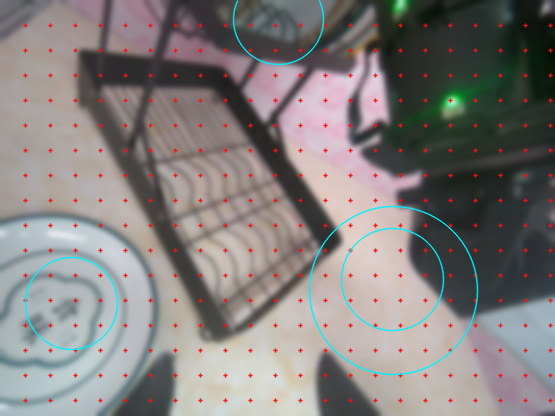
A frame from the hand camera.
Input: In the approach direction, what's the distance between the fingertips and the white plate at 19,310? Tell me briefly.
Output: Roughly 4.8 inches.
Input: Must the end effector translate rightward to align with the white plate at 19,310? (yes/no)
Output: no
